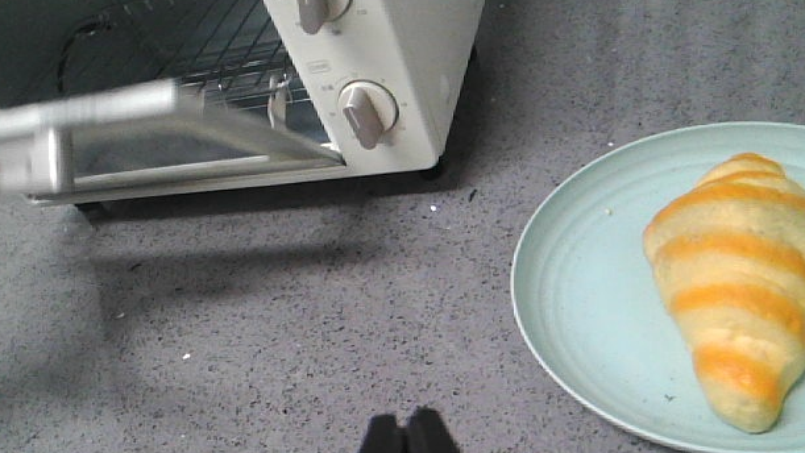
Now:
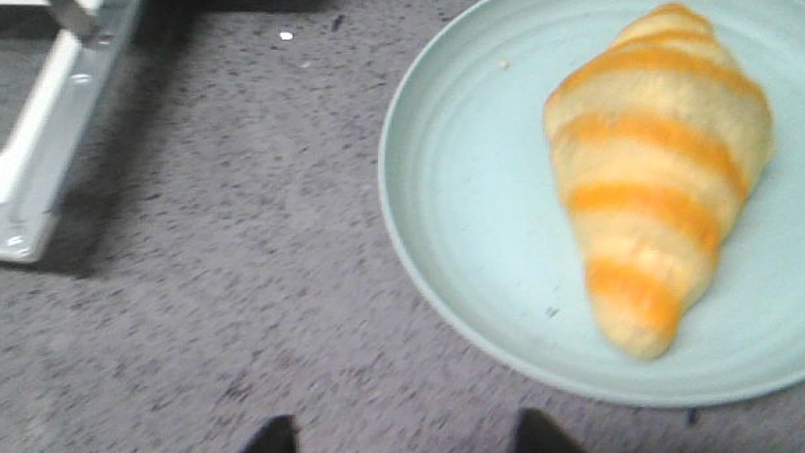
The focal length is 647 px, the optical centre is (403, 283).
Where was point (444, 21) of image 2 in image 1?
[556, 185]
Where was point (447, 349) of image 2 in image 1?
[579, 432]
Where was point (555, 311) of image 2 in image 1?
[671, 397]
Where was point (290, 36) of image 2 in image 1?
[436, 208]
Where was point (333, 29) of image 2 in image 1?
[469, 200]
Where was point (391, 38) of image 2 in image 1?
[515, 202]
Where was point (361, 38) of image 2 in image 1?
[491, 204]
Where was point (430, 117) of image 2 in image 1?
[550, 254]
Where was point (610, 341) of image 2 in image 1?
[721, 416]
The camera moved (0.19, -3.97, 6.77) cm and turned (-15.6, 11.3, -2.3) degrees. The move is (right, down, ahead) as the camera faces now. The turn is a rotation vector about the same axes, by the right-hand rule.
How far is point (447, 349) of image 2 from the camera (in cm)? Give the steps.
In image 1: (579, 432)
Lens distortion: small
Without the rotation = (579, 432) rotated by (15.6, -11.3, 2.3) degrees = (442, 255)
Shift in y = 255 - 349 = -94 px
Pixels from centre = 255 - 283 = -28 px
Depth = (focal length * move down - pixels from centre * move ahead) / shift = (647 * (-3.97) - (-28) * 6.77) / (-94) = (-2568.59 - (-189.56)) / (-94) = -2379.03 / (-94) = 25.3 cm
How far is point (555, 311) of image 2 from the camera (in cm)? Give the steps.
In image 1: (671, 397)
Lens distortion: small
Without the rotation = (671, 397) rotated by (15.6, -11.3, 2.3) degrees = (527, 225)
Shift in y = 225 - 311 = -86 px
Pixels from centre = 225 - 283 = -58 px
Depth = (focal length * move down - pixels from centre * move ahead) / shift = (647 * (-3.97) - (-58) * 6.77) / (-86) = (-2568.59 - (-392.66)) / (-86) = -2175.93 / (-86) = 25.3 cm
